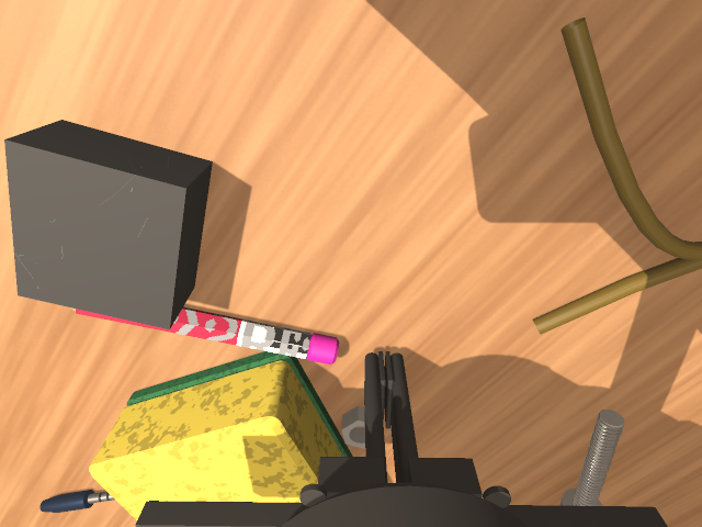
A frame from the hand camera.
From the lens, the bolt at 596,461 is about sixteen centimetres away.
From the lens, the plug at 74,501 is about eighteen centimetres away.
From the lens, the block at 105,222 is about ten centimetres away.
From the lens, the nut at 351,422 is about fifteen centimetres away.
From the lens, the sponge at 219,437 is about twelve centimetres away.
From the lens, the pencil at 246,334 is about thirteen centimetres away.
